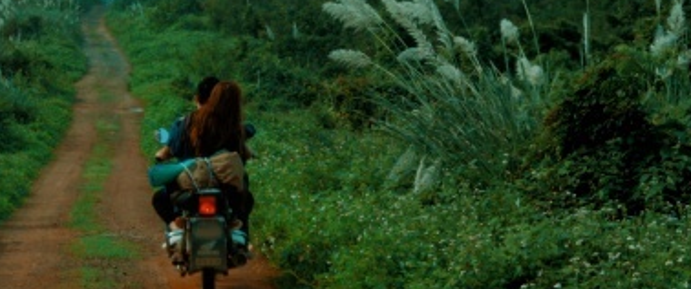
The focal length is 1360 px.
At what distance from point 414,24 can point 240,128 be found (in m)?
2.41

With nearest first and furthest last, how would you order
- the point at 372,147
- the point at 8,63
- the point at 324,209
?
the point at 324,209
the point at 372,147
the point at 8,63

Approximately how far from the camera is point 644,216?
928 cm

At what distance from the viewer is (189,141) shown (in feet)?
34.3

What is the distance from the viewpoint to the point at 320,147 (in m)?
14.7

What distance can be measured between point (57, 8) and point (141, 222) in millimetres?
43405

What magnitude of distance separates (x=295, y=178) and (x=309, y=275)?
3.20m

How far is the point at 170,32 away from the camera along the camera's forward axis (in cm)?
5080

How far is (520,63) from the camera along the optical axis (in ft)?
39.4

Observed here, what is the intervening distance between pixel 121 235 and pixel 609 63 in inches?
202

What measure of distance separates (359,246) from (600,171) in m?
1.96

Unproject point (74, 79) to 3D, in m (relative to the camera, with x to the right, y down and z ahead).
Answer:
(-7.44, -1.78, 37.09)

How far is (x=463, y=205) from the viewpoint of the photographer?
9.87 metres

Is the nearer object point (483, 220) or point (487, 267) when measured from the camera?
point (487, 267)

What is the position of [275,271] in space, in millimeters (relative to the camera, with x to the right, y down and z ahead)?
(-573, 1034, 11094)

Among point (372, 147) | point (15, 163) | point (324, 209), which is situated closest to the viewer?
point (324, 209)

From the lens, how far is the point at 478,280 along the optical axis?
7703 millimetres

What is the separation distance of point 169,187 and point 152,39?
132 feet

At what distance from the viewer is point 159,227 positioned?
45.3ft

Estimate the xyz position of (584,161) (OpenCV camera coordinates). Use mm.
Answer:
(1774, 129, 10191)

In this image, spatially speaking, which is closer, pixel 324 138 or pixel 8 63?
pixel 324 138

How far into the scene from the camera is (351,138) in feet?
48.9

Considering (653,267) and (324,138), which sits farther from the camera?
(324,138)
